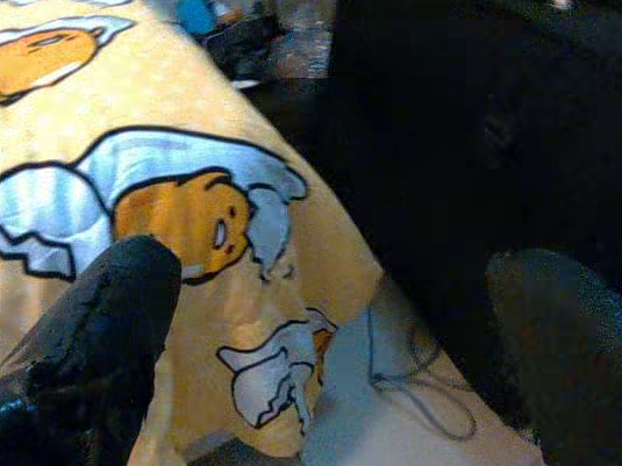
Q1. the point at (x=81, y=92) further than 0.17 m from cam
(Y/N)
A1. Y

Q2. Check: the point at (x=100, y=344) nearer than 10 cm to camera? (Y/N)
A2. Y

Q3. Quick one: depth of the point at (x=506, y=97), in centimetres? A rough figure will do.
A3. 56 cm

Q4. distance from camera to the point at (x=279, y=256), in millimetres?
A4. 474 mm

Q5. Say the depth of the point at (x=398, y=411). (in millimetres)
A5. 849 mm

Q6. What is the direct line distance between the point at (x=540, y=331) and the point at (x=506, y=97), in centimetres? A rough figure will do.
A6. 55 cm

